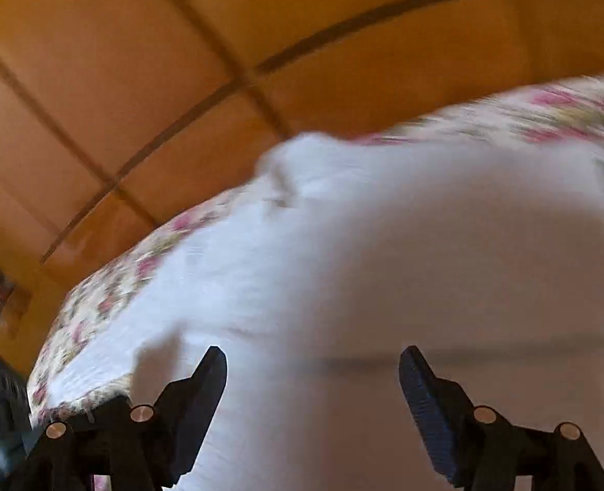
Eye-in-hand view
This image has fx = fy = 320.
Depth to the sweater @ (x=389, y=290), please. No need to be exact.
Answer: 21 centimetres.
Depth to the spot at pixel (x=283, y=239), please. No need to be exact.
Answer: 28 centimetres.
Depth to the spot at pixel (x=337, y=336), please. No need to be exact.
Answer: 21 centimetres.
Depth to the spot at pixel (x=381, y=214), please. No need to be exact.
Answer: 25 centimetres.
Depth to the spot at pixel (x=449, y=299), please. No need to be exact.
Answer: 18 centimetres.
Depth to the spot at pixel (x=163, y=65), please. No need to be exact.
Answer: 39 centimetres.
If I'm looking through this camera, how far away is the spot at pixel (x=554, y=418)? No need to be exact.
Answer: 10 centimetres.
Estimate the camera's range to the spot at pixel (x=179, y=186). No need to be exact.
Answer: Its depth is about 57 centimetres.
